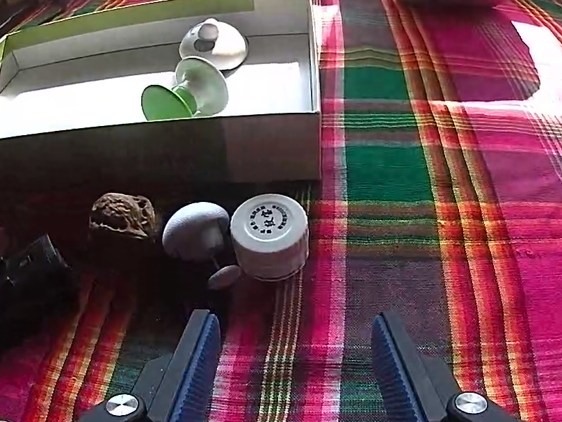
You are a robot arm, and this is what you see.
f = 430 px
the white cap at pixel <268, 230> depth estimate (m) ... 0.14
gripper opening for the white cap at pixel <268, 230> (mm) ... 26
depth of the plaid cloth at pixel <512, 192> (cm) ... 17
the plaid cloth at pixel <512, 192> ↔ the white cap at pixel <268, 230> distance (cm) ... 11
